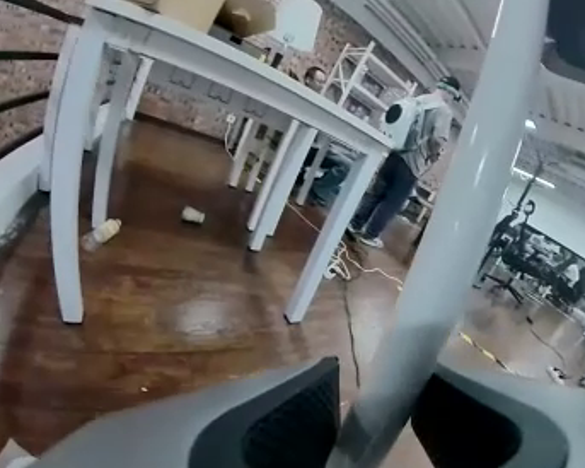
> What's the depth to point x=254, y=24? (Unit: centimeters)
65.4 centimeters
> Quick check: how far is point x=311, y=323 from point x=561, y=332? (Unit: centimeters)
354.5 centimeters
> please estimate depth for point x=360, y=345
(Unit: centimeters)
101.1 centimeters
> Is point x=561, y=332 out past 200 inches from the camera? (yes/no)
no
